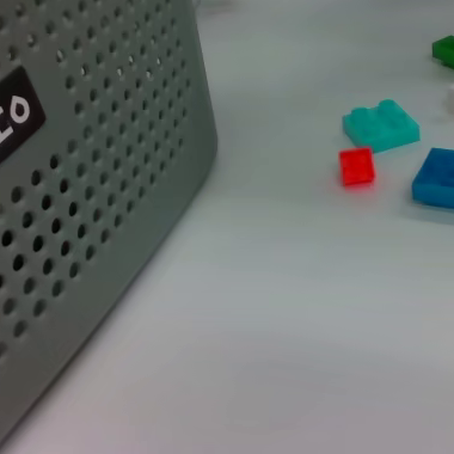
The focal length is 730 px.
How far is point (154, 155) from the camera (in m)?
0.315
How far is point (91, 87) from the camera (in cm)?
27.0
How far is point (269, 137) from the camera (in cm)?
40.9
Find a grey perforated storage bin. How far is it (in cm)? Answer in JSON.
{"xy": [28, 214], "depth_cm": 24.4}
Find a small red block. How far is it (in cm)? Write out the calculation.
Location: (357, 167)
Edge pixels: (354, 150), (359, 183)
Size in pixels = sqrt((359 - 354)^2 + (183 - 150)^2) = 33 px
Actual size: about 1.6 cm
Depth = focal length * actual size / size in pixels = 730 * 1.6 / 33 = 35.4 cm
